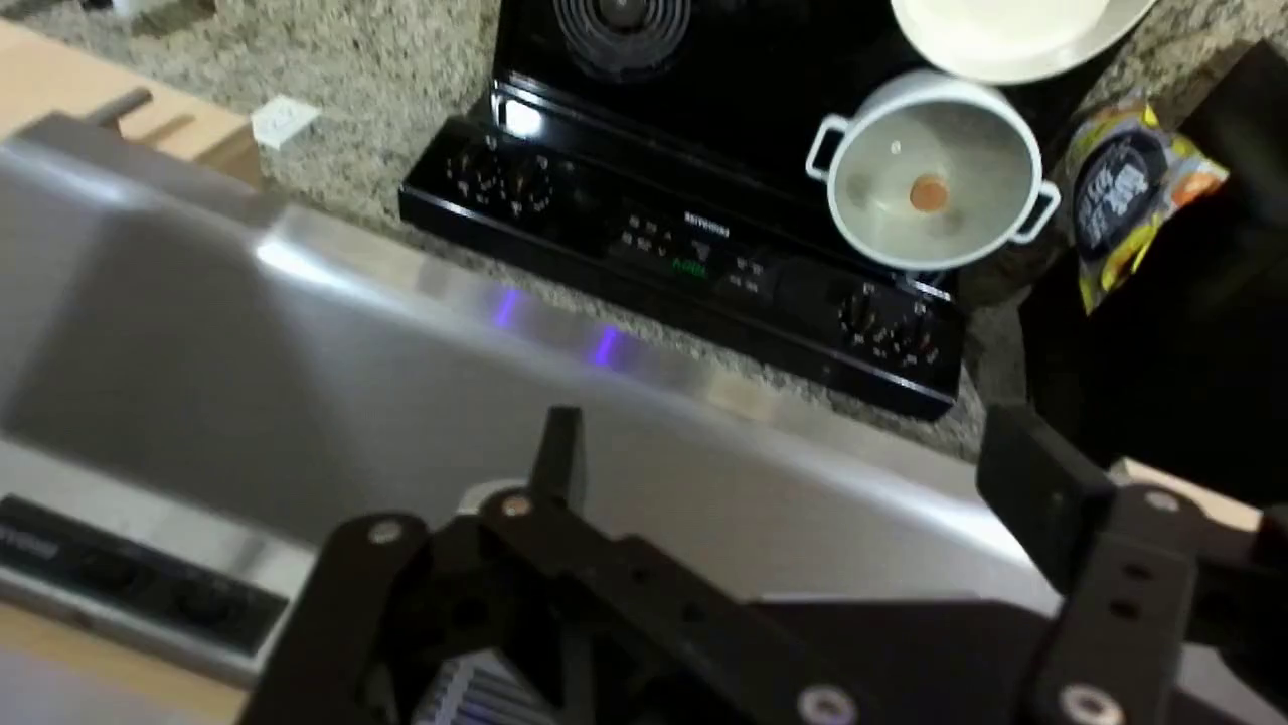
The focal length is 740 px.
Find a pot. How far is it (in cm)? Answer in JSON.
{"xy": [932, 174], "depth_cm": 99.8}
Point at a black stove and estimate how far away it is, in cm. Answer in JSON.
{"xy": [615, 174], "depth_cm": 104.8}
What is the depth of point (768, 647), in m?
0.078
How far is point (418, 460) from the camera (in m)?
0.331
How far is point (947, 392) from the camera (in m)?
1.001
